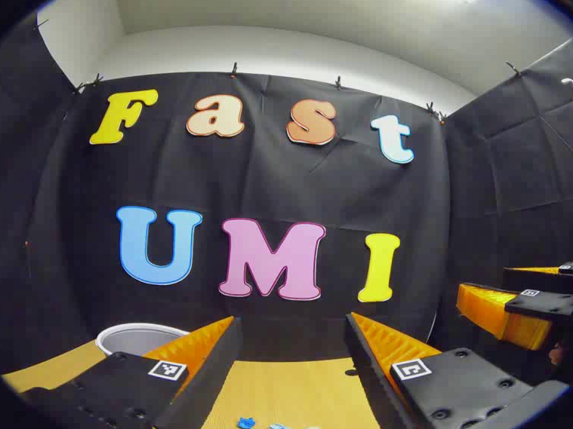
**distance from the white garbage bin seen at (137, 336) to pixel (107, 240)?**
approx. 0.418 meters

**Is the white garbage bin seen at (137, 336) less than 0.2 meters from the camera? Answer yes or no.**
no

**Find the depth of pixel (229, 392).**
approx. 0.430 meters

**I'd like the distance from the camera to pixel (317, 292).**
approx. 0.696 meters

